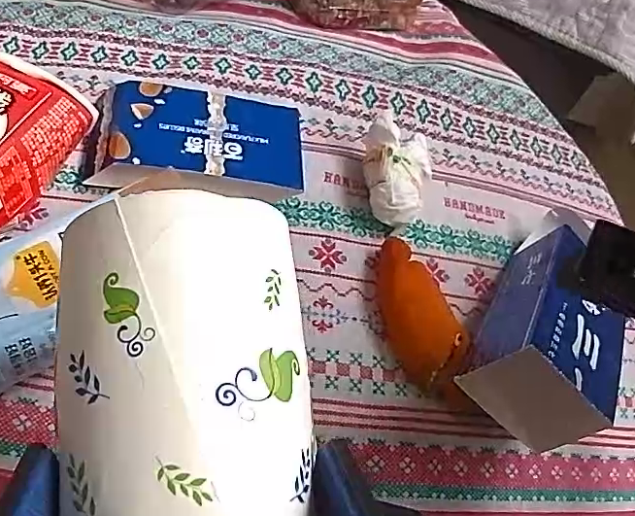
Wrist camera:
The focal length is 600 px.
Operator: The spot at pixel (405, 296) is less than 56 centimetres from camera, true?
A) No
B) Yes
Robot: B
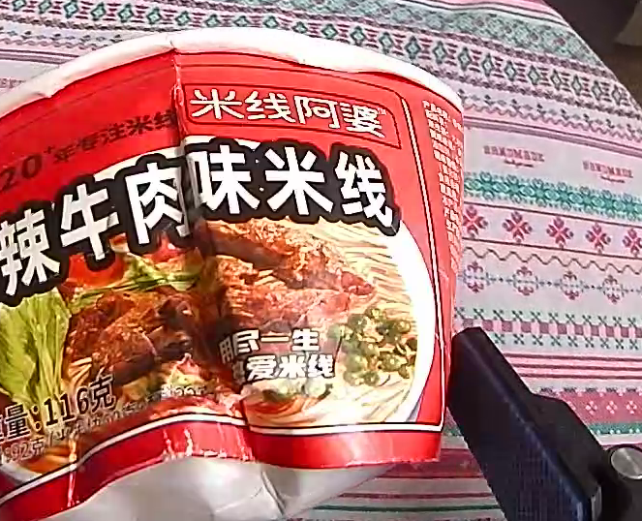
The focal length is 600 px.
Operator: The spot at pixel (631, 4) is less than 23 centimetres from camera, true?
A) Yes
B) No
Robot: B
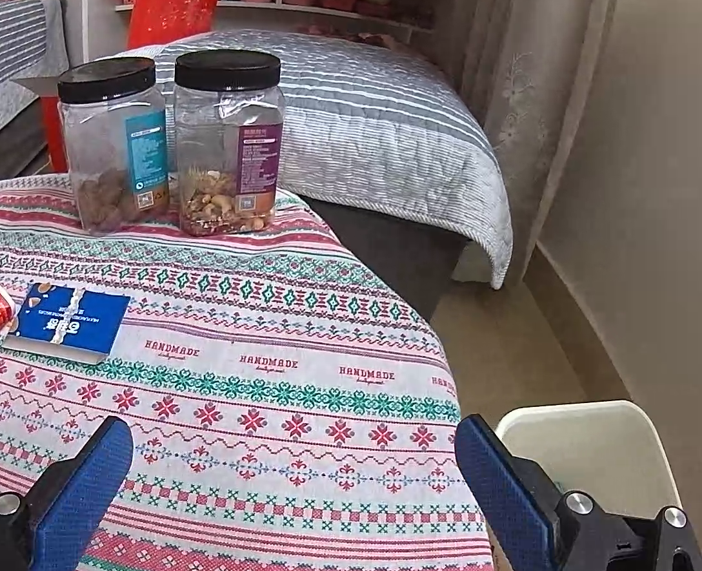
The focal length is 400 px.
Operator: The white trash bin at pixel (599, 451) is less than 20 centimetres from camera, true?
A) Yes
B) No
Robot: B
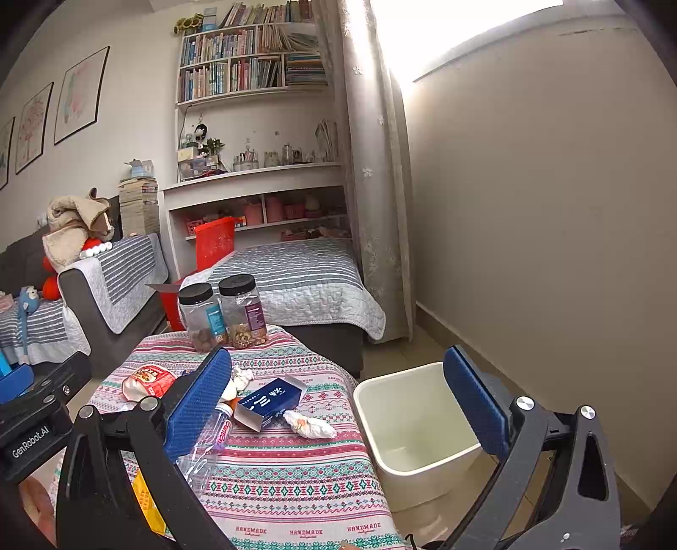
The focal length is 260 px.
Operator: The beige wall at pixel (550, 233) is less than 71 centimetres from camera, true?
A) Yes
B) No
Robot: A
